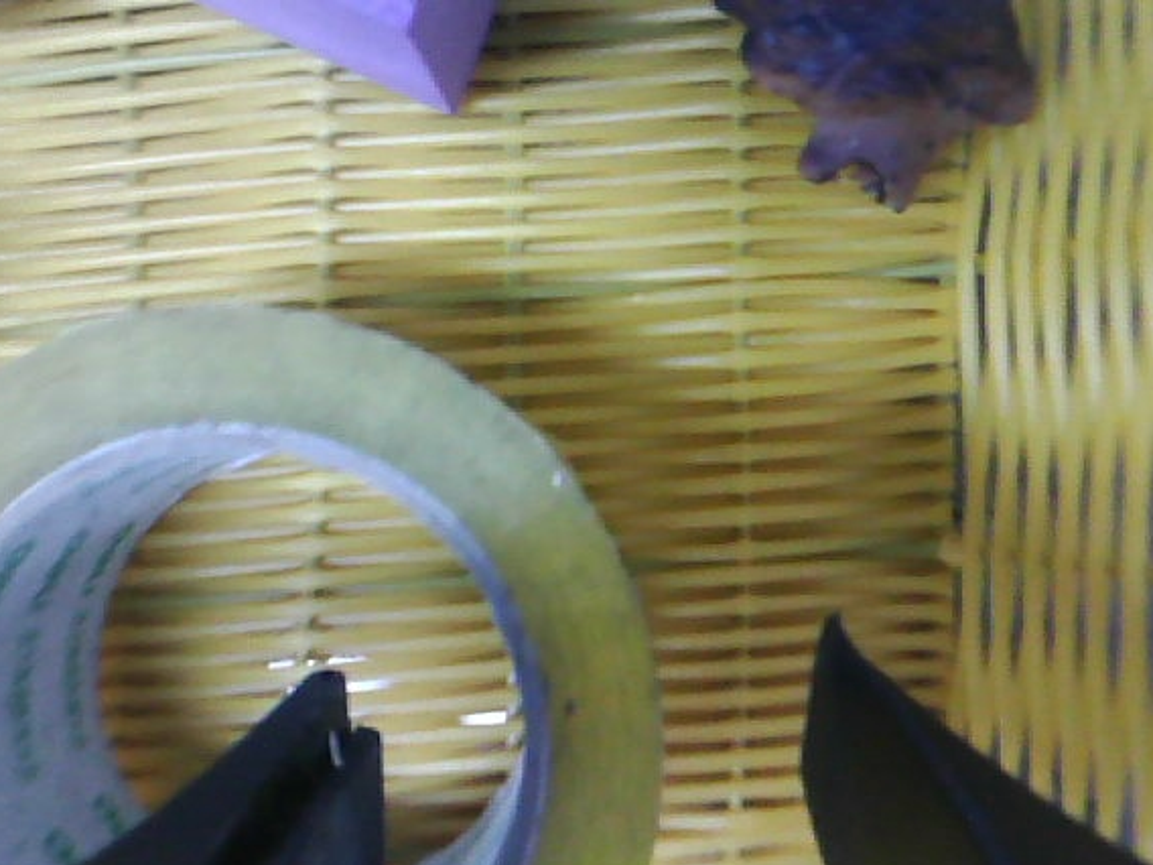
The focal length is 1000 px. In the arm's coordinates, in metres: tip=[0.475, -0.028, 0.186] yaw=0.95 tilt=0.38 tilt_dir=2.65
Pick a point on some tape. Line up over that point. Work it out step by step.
Tape: pixel (55, 461)
Where the gripper would land: (594, 722)
Error right in the picture ≈ -0.066 m
Error up in the picture ≈ 0.034 m
Picture right, in the arm's axes = (cos(yaw), sin(yaw)) = (cos(0.95), sin(0.95)) = (0.582, 0.813)
Picture up, in the arm's axes = (-sin(yaw), cos(yaw)) = (-0.813, 0.582)
Move = error right · picture right + error up · picture up = -0.066 · (0.582, 0.813) + 0.034 · (-0.813, 0.582) = (-0.066, -0.034) m
New position = tip + move = (0.475, -0.028) + (-0.066, -0.034) = (0.409, -0.062) m
Distance to move = √((-0.066)² + (-0.034)²) = 0.074 m
Already lined up (within 0.02 m)? 0.074 ≥ 0.02, so no
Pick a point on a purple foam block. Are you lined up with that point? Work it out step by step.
Purple foam block: pixel (413, 45)
Where the gripper would land: (594, 722)
Error right in the picture ≈ -0.021 m
Error up in the picture ≈ 0.084 m
Picture right, in the arm's axes = (cos(yaw), sin(yaw)) = (cos(0.95), sin(0.95)) = (0.582, 0.813)
Picture up, in the arm's axes = (-sin(yaw), cos(yaw)) = (-0.813, 0.582)
Move = error right · picture right + error up · picture up = -0.021 · (0.582, 0.813) + 0.084 · (-0.813, 0.582) = (-0.081, 0.032) m
New position = tip + move = (0.475, -0.028) + (-0.081, 0.032) = (0.394, 0.004) m
Distance to move = √((-0.081)² + 0.032²) = 0.087 m
Lined up (within 0.02 m)? 0.087 ≥ 0.02, so no
